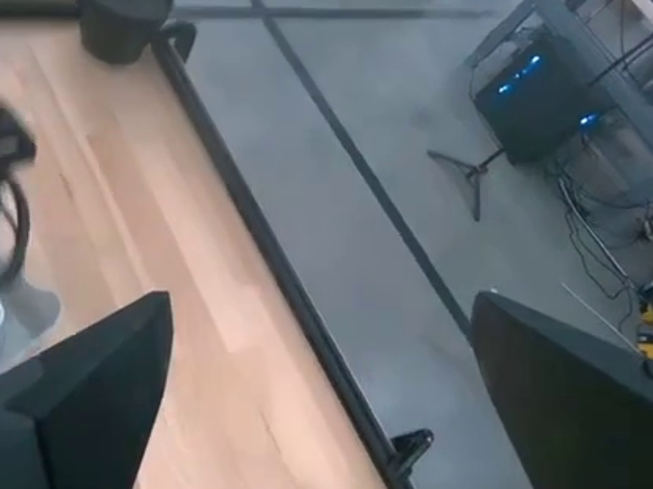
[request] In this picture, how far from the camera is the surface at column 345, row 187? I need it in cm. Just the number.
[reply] 210.2
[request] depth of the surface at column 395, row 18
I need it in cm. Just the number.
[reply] 302.5
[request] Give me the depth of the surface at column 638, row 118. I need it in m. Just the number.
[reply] 2.664
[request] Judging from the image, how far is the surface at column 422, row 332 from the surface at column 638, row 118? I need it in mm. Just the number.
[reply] 1676
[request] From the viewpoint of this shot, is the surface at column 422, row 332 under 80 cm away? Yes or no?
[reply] no
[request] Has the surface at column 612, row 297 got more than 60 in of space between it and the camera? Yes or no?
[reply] yes
